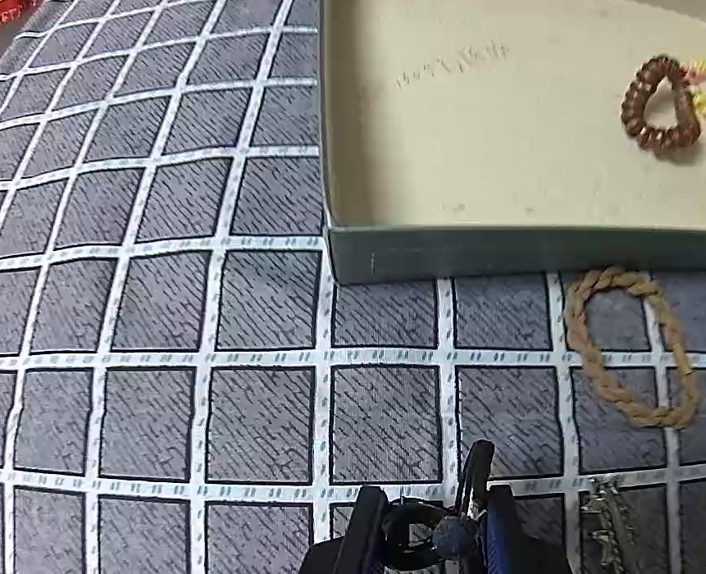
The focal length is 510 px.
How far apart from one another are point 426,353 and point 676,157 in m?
0.155

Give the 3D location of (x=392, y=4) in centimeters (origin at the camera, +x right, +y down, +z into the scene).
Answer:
(1.4, -15.2, 24.1)

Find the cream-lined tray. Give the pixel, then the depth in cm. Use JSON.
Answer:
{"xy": [595, 250], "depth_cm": 15.5}

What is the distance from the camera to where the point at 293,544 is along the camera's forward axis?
0.446 feet

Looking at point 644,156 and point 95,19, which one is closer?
point 644,156

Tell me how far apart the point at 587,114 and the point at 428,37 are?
0.277ft

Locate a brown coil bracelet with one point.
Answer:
(661, 108)

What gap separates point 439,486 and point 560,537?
0.043m

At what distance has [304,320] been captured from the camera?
0.164 m

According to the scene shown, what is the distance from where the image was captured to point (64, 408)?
0.155 meters

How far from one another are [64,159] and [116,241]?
6.5 centimetres

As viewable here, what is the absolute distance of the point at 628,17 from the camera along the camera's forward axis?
0.249 m

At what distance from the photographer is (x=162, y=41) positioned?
239mm

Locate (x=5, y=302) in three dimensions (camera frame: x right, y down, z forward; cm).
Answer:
(-14.5, -0.1, 17.4)

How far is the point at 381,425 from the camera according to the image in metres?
0.150

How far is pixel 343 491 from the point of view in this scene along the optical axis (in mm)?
142

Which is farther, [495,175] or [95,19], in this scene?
[95,19]

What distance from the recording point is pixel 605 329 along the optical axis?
0.533 feet

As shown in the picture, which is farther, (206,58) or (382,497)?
(206,58)
